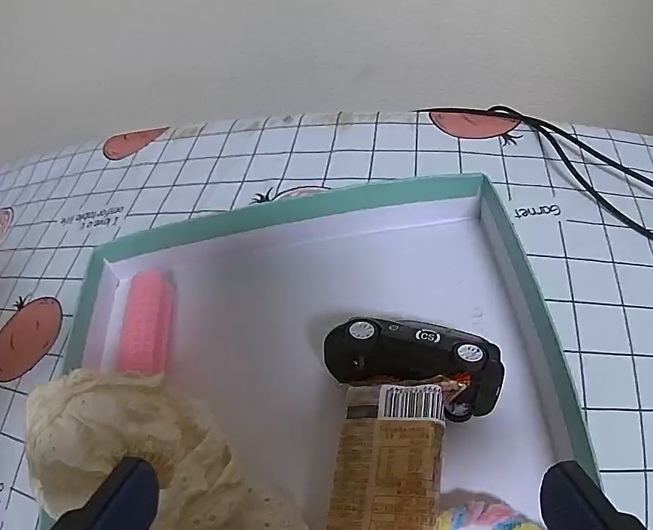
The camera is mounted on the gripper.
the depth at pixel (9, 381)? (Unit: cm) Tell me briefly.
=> Roughly 24.6 cm from the viewpoint.
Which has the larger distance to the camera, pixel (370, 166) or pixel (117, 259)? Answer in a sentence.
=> Pixel (370, 166) is more distant.
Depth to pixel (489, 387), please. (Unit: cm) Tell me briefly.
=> 16.6 cm from the camera.
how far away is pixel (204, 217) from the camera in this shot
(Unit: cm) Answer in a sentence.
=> I'd say 25.3 cm.
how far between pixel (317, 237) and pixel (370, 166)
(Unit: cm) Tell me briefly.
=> Looks like 7.4 cm.
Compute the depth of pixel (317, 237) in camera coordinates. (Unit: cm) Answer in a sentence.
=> That's 26.1 cm.
